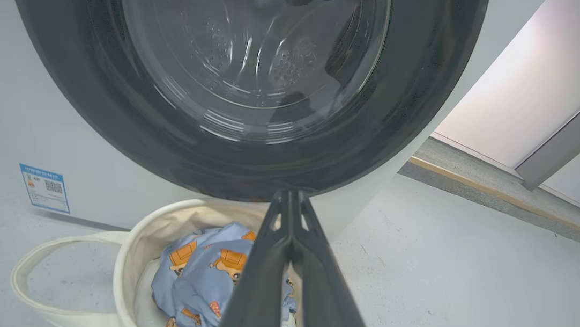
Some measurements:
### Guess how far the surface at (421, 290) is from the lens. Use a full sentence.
Measured from the camera, the surface at (421, 290) is 75cm away.

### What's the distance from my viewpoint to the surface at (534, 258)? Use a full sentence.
The distance from the camera to the surface at (534, 258) is 113cm.

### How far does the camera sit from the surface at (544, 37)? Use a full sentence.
The surface at (544, 37) sits 122cm from the camera.

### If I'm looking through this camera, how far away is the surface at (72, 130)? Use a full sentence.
The distance between the lens and the surface at (72, 130) is 36cm.

